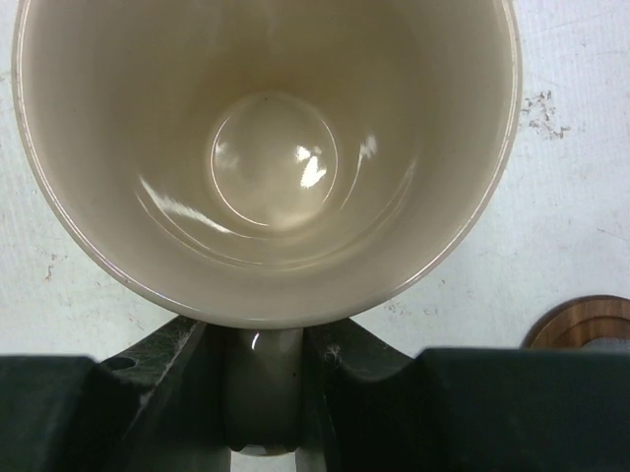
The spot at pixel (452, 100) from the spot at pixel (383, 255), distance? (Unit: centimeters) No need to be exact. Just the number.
4

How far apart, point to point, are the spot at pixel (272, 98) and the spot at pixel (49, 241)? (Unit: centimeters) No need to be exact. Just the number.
14

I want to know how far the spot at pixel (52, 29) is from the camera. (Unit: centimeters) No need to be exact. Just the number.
8

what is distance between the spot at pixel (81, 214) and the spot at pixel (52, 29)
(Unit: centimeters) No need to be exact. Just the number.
4

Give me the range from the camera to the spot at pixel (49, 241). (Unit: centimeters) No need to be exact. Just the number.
21

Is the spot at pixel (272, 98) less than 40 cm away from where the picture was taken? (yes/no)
yes

